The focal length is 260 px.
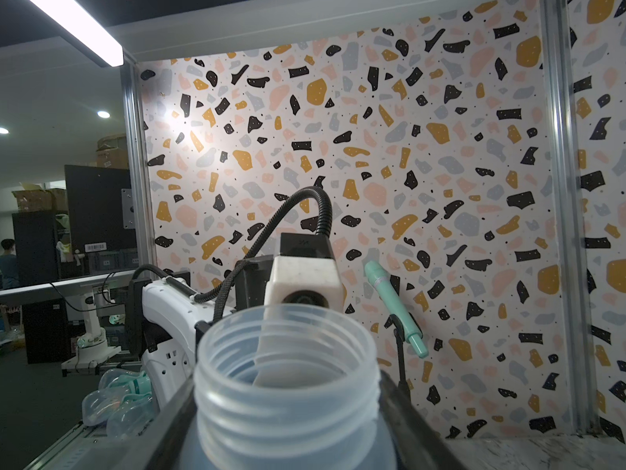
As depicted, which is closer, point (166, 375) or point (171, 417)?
point (171, 417)

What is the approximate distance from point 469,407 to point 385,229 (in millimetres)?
456

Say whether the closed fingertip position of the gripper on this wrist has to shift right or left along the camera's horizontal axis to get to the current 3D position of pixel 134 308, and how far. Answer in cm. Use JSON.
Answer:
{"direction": "left", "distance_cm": 27.4}

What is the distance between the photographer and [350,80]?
0.69 m

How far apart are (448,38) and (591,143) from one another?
0.38 m

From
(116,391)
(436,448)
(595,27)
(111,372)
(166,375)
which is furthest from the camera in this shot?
(111,372)

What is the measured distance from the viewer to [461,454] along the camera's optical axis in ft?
1.92

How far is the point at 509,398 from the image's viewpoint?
2.256 feet

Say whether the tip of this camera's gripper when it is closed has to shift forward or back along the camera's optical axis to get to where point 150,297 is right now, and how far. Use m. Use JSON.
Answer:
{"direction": "forward", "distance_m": 0.277}

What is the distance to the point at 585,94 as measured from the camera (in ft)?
2.01

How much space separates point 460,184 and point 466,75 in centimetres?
24.6

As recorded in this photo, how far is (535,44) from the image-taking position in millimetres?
666

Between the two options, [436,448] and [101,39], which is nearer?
[436,448]

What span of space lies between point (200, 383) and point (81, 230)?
2.801 feet

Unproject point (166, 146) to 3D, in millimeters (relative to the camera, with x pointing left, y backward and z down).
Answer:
(394, -667, -220)

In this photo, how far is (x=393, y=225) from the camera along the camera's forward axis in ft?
2.26

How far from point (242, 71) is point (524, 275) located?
85.2cm

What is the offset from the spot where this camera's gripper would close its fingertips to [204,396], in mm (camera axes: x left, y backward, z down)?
(22, 24, -8)

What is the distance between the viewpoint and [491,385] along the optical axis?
68.8 centimetres

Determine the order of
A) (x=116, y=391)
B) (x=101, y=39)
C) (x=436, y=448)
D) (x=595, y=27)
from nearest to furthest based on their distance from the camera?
(x=436, y=448) < (x=101, y=39) < (x=595, y=27) < (x=116, y=391)

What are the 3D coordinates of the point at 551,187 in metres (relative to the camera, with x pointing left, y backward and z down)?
(-0.557, -0.673, -0.105)

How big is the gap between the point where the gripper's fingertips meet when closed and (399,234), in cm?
63.7

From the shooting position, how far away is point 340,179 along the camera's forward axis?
690 mm

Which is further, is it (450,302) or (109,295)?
(109,295)

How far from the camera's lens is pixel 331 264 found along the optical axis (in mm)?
115

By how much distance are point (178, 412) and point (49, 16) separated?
26.67 inches

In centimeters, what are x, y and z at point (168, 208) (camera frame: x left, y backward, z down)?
(39.1, -67.0, -6.5)
